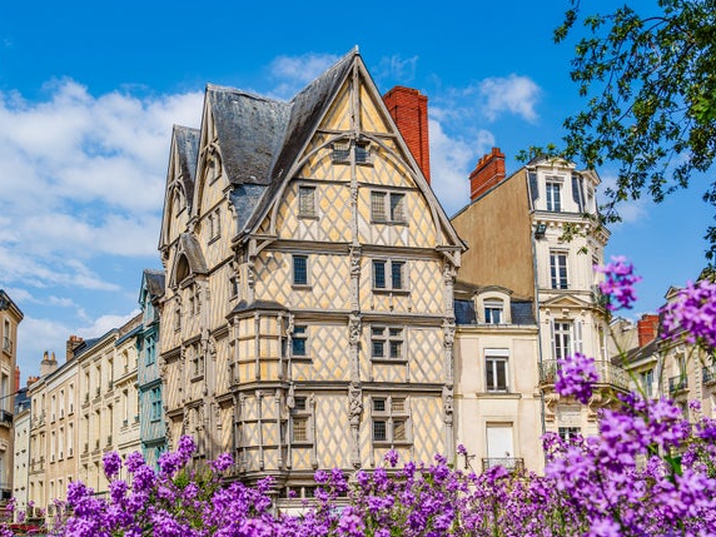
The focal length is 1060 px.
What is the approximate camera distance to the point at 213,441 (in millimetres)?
27379

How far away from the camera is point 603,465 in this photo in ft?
11.9

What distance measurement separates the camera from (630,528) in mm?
3839

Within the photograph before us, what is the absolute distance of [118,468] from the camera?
7238 millimetres

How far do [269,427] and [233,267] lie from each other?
431cm

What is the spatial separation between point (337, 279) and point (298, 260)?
1.11 metres

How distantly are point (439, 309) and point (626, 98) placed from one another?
55.3 feet

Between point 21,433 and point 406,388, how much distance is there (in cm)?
3832

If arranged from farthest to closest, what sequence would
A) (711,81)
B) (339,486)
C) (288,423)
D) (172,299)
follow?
1. (172,299)
2. (288,423)
3. (711,81)
4. (339,486)

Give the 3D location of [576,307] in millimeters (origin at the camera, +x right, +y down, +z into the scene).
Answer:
(6238, 1107, 30529)

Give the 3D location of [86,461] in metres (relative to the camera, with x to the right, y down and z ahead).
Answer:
(-10.85, 7.72, 42.19)

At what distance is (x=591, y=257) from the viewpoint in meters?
31.4

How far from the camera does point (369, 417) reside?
26.4 metres

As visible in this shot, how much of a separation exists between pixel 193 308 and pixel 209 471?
17.7 meters

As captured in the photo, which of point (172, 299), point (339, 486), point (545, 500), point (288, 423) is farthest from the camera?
point (172, 299)

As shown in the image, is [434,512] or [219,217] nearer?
[434,512]

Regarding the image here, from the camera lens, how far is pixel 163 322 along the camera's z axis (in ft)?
106

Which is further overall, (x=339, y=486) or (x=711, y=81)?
(x=711, y=81)

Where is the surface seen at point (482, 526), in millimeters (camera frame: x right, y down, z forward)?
(1018, 2109, 8727)

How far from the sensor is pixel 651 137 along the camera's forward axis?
37.6 feet

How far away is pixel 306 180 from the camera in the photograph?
27189mm

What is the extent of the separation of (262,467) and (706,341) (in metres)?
22.1

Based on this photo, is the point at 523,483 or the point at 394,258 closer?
the point at 523,483
